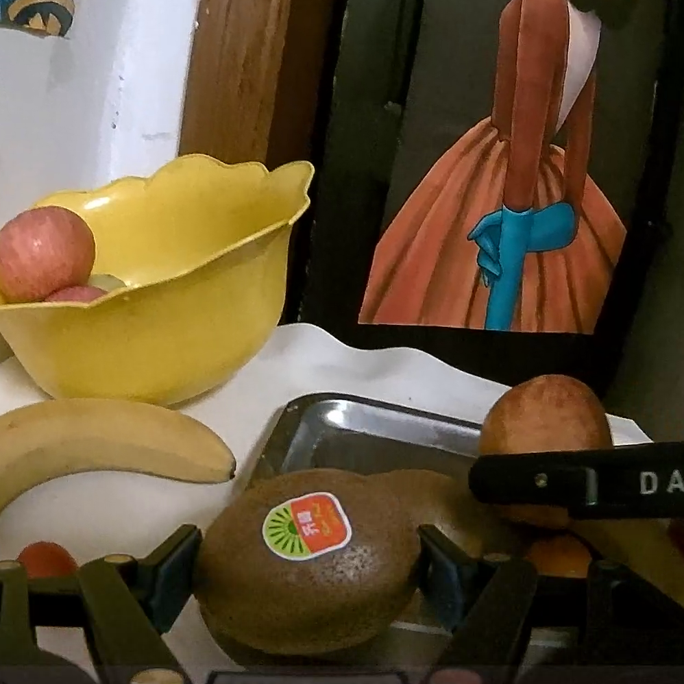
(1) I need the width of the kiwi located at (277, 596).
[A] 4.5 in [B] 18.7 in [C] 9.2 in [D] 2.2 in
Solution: [D] 2.2 in
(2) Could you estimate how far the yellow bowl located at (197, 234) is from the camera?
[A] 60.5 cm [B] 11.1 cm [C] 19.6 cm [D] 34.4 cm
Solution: [D] 34.4 cm
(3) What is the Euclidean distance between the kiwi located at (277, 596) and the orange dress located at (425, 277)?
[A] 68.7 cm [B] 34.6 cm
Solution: [A] 68.7 cm
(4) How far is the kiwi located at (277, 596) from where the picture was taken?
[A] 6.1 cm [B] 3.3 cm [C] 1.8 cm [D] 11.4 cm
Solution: [D] 11.4 cm
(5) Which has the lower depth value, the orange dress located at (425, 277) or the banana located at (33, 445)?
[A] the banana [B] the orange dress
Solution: [A] the banana
